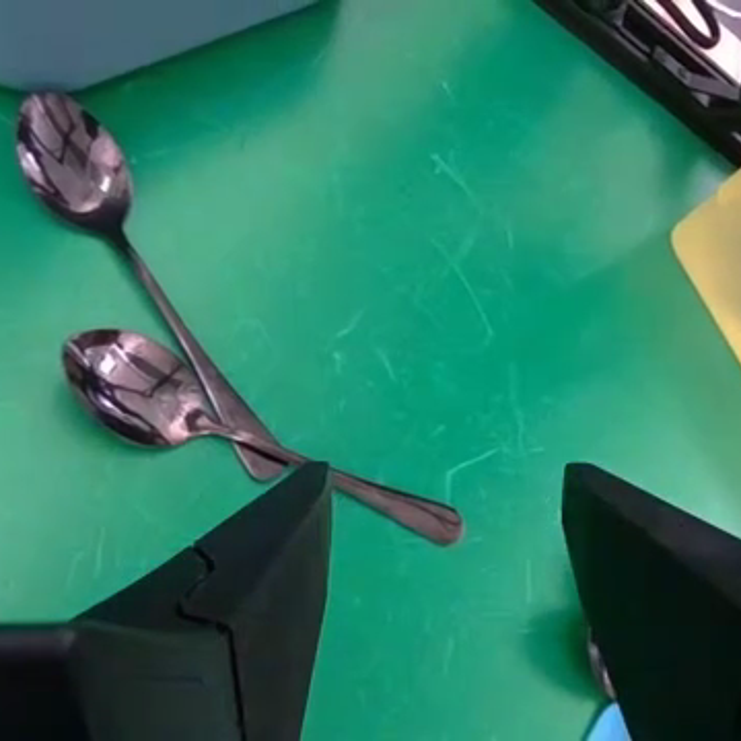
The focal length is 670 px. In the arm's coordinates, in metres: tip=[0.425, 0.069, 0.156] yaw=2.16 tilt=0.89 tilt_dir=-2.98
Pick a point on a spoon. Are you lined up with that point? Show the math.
Spoon: at (130, 381)
Where the gripper would land if lowered straight down: (217, 597)
Offset right in the image ≈ -0.042 m
Offset up in the image ≈ 0.067 m
Image right, in the arm's axes = (cos(yaw), sin(yaw)) = (cos(2.16), sin(2.16)) = (-0.556, 0.831)
Image up, in the arm's axes = (-sin(yaw), cos(yaw)) = (-0.831, -0.556)
Move = offset right * image right + offset up * image up = -0.042 * (-0.556, 0.831) + 0.067 * (-0.831, -0.556) = (-0.032, -0.072) m
New position = tip + move = (0.425, 0.069) + (-0.032, -0.072) = (0.393, -0.003) m
Distance to move = sqrt((-0.032)^2 + (-0.072)^2) = 0.079 m
Lined up (within 0.02 m)? 0.079 >= 0.02, so no
